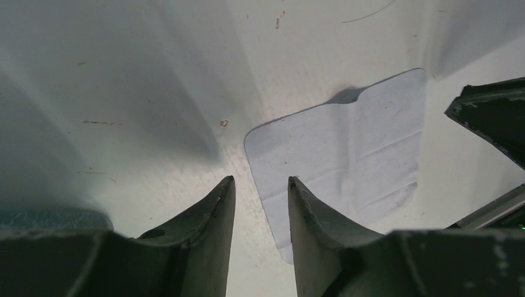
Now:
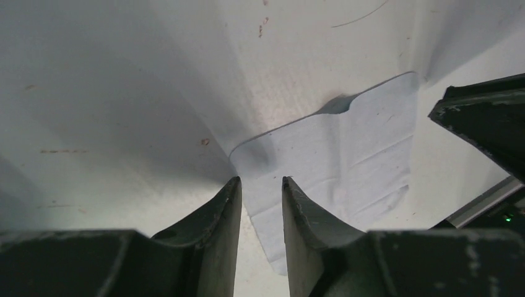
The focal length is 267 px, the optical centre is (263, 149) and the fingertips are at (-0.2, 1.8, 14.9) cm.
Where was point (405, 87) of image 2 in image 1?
[413, 83]
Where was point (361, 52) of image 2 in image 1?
[370, 47]
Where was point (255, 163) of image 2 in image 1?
[268, 147]
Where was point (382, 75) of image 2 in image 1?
[390, 70]
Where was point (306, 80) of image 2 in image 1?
[317, 71]
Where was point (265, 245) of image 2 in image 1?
[274, 231]
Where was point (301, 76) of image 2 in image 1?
[313, 67]
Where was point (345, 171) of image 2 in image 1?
[354, 162]
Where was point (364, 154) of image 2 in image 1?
[372, 147]
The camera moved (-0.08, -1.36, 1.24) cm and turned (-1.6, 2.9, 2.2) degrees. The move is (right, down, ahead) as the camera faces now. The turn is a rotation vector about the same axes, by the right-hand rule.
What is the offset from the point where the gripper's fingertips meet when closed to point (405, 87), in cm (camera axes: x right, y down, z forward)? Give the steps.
Match in image 1: (413, 83)
Lens distortion: small, but the shift is too small to rely on once the turn is undone
Estimated depth ≈ 16.6 cm
Right of the camera = (x − centre x) × depth / focal length = (405 − 263) × 16.6 / 267 = 8.8 cm
Down from the camera = (y − centre y) × depth / focal length = (87 − 149) × 16.6 / 267 = -3.9 cm
Offset = (right, down, depth) − fingertips = (8.8, -3.9, 16.6) − (-0.2, 1.8, 14.9) = (9.0, -5.7, 1.7) cm
Would closing now pinch that exact spot? no
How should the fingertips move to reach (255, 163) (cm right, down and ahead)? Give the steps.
Match in image 1: (268, 147)
Lens distortion: small
Without the rotation = (268, 147) rotated by (1.6, -2.9, -2.2) degrees = (254, 140)
Disparity in y = 140 − 163 = -23 px
Pixels from centre = 140 − 149 = -9 px
Depth = (focal length × move down − pixels from centre × move ahead) / disparity = (267 × (-1.36) − (-9) × 1.24) / (-23) = (-363.12 − (-11.16)) / (-23) = -351.96 / (-23) = 15.3 cm
Right of the camera = (x − centre x) × depth / focal length = (255 − 263) × 15.3 / 267 = -0.5 cm
Down from the camera = (y − centre y) × depth / focal length = (163 − 149) × 15.3 / 267 = 0.8 cm
Offset = (right, down, depth) − fingertips = (-0.5, 0.8, 15.3) − (-0.2, 1.8, 14.9) = (-0.3, -1.0, 0.4) cm
Would closing now pinch that exact spot? maybe
